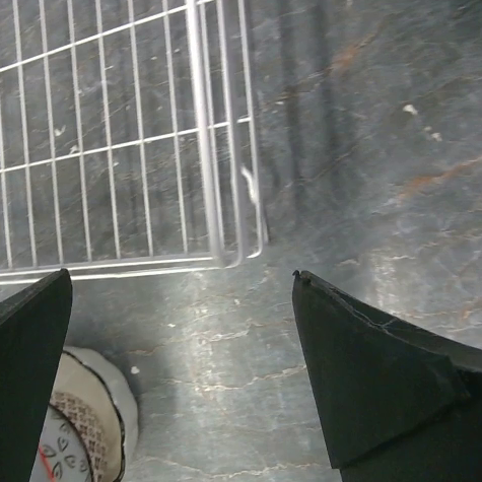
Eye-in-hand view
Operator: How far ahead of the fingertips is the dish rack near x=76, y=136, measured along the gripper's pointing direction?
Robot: 216 mm
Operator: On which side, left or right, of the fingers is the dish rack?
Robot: left
